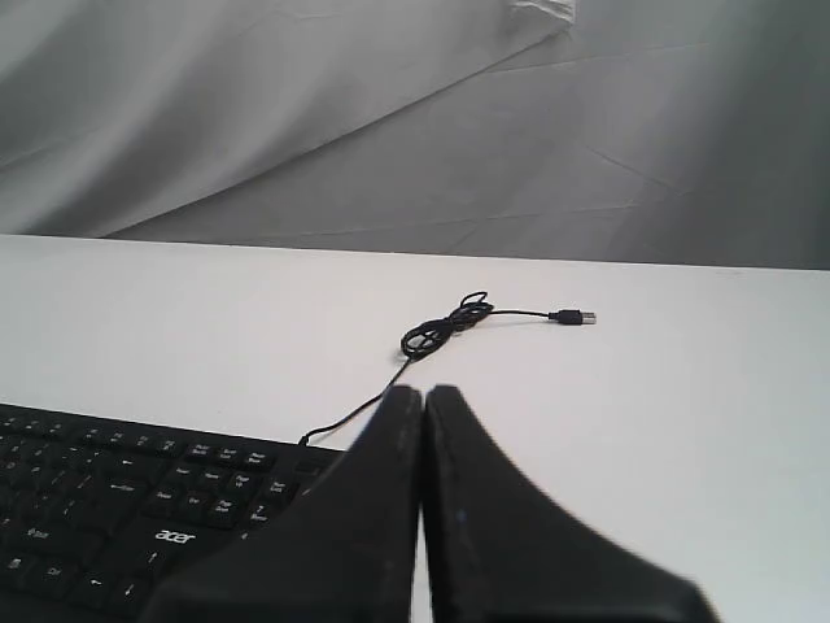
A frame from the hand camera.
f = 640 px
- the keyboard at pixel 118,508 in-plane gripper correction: 15.6 cm to the left; 15.6 cm down
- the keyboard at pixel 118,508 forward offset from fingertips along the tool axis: 18.0 cm
